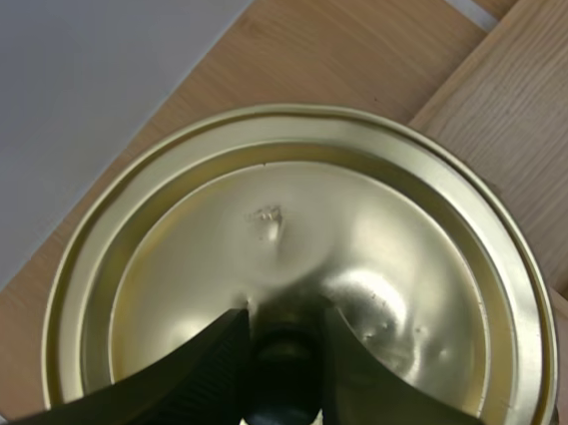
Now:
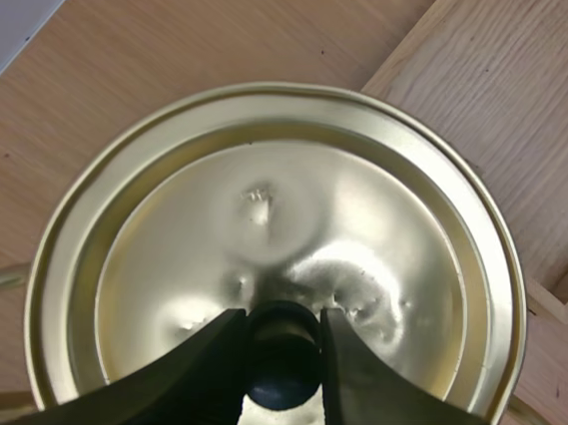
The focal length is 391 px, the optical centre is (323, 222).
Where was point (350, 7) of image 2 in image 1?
[399, 65]
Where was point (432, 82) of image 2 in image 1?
[462, 121]
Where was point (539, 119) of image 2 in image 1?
[553, 151]
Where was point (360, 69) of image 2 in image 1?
[405, 111]
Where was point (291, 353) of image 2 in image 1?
moved
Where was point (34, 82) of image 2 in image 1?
hidden
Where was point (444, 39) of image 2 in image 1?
[472, 88]
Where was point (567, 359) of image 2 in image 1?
out of view
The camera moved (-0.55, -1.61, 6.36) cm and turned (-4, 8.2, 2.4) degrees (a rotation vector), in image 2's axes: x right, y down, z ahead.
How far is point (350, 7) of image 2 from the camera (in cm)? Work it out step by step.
Match in image 1: (399, 65)
Lens distortion: small
Corrected for the turn = (399, 65) rotated by (4, -8.2, -2.4) degrees = (336, 33)
Shift in y = 33 - 7 = 26 px
Pixels from centre = 33 - 222 = -189 px
Depth = (focal length * move down - pixels from centre * move ahead) / shift = (391 * (-1.61) - (-189) * 6.36) / 26 = (-629.51 - (-1202.04)) / 26 = 572.53 / 26 = 22.0 cm
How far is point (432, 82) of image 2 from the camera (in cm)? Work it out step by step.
Match in image 1: (462, 121)
Lens distortion: small
Corrected for the turn = (462, 121) rotated by (4, -8.2, -2.4) degrees = (399, 91)
Shift in x = 399 - 432 = -33 px
Pixels from centre = 399 - 323 = 76 px
Depth = (focal length * move right - pixels from centre * move ahead) / shift = (391 * (-0.55) - 76 * 6.36) / (-33) = (-215.05 - 483.36) / (-33) = -698.41 / (-33) = 21.2 cm
